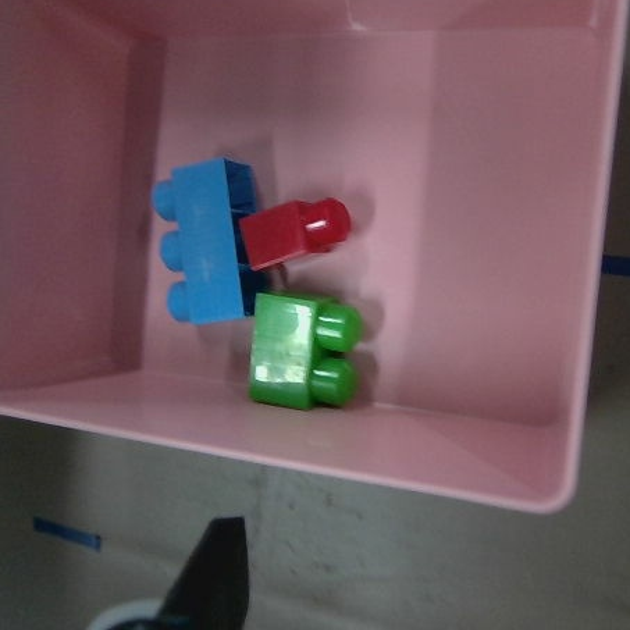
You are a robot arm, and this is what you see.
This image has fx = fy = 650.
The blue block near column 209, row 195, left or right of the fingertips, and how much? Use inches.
That's 4.7 inches to the left.

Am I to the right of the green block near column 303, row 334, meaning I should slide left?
yes

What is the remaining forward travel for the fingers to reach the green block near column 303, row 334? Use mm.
208 millimeters forward.

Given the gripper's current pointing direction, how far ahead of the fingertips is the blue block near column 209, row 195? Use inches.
Around 9.1 inches to go.

